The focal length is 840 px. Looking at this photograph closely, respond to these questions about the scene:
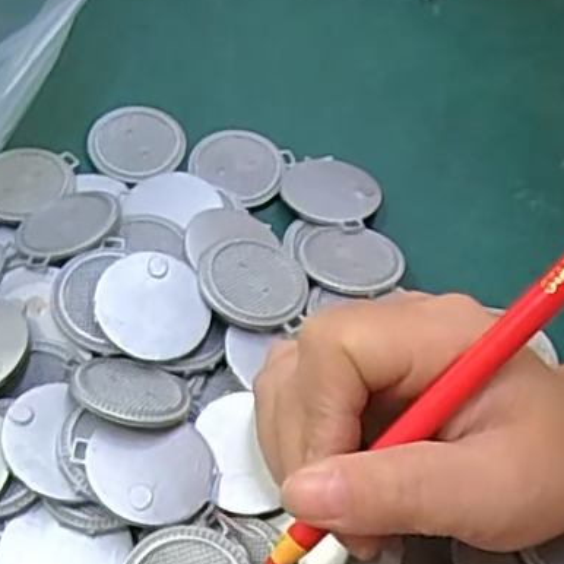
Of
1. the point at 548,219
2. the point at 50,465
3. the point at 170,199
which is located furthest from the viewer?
the point at 548,219

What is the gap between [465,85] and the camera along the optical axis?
40.7cm

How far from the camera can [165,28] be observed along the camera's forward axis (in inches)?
16.05

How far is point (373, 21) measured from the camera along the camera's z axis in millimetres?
422

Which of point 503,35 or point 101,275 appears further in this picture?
point 503,35

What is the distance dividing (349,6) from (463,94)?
71 mm

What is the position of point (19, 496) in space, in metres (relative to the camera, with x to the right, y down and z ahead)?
(-0.081, 0.066, 0.252)

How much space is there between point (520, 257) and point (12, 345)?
0.671ft

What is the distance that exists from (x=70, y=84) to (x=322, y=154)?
11.5cm

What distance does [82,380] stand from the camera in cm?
27.1

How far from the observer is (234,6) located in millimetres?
416

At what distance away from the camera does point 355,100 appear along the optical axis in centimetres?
39.4

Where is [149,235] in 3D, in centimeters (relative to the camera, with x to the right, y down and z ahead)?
(-5.1, -1.7, 32.1)

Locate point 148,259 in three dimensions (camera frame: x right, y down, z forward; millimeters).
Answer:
(-48, -8, 301)

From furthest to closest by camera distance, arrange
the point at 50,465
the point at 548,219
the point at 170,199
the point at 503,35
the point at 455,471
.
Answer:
1. the point at 503,35
2. the point at 548,219
3. the point at 170,199
4. the point at 50,465
5. the point at 455,471

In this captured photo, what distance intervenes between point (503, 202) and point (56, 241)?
7.49 inches

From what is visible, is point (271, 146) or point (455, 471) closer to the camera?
point (455, 471)

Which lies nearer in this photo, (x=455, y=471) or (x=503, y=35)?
(x=455, y=471)

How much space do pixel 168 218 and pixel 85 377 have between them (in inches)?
3.17

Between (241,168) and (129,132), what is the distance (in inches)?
2.04

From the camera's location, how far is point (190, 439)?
0.27 metres

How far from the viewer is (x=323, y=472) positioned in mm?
215

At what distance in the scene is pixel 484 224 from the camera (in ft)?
1.20
